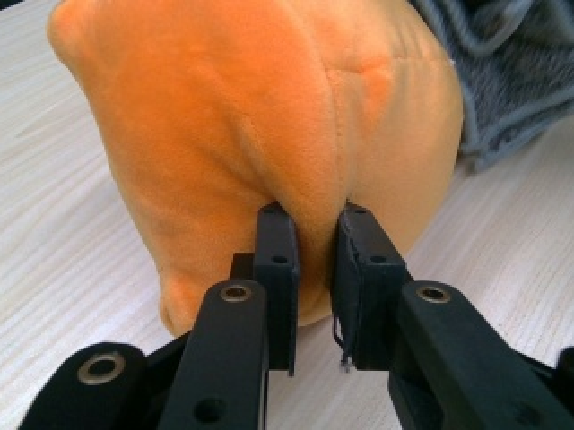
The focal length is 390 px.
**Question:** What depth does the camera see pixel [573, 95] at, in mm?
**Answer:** 168 millimetres

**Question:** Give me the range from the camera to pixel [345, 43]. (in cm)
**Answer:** 10.9 centimetres

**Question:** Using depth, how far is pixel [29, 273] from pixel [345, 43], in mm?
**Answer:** 171 millimetres

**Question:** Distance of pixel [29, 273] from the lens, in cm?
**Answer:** 17.8 centimetres

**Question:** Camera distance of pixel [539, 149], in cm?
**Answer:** 21.5 centimetres

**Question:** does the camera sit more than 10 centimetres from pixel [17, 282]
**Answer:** Yes

